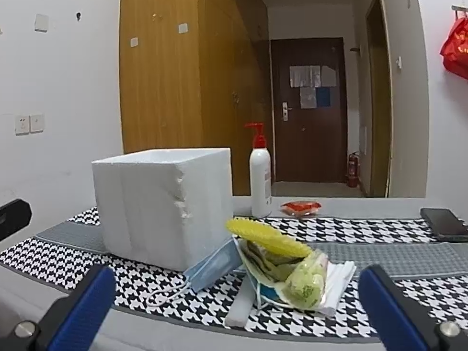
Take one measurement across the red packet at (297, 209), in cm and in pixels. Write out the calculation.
Real span ≈ 8.7 cm
Opposite edges: (280, 209), (319, 209)
Span in pixels = 319 − 280 = 39 px
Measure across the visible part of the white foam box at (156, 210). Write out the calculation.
Real span ≈ 23.5 cm
Opposite edges: (98, 214), (233, 206)
Span in pixels = √((233 − 98)² + (214 − 206)²) = 135 px
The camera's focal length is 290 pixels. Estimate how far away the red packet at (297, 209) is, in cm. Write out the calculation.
Depth = focal length × real span ÷ span in pixels = 290 × 8.7 ÷ 39 = 64.7 cm
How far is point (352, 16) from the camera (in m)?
3.41
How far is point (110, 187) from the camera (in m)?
0.42
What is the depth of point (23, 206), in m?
0.15
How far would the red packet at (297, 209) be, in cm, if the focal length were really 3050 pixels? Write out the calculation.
Depth = focal length × real span ÷ span in pixels = 3050 × 8.7 ÷ 39 = 680.4 cm
